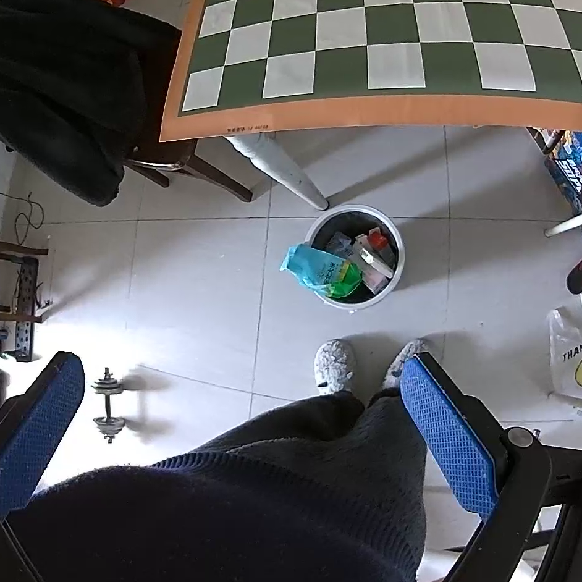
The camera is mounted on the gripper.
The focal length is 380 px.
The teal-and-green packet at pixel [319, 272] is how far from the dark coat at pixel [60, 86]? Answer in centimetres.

approximately 83.1 centimetres

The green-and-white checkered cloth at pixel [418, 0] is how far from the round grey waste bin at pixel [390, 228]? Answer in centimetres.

approximately 52.2 centimetres

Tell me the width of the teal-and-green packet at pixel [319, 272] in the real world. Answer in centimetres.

approximately 10.1 centimetres

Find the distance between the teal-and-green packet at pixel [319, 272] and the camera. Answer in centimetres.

approximately 86.2 centimetres

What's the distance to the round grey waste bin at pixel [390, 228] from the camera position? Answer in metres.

approximately 0.823 metres

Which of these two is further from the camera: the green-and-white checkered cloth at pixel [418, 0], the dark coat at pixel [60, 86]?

the dark coat

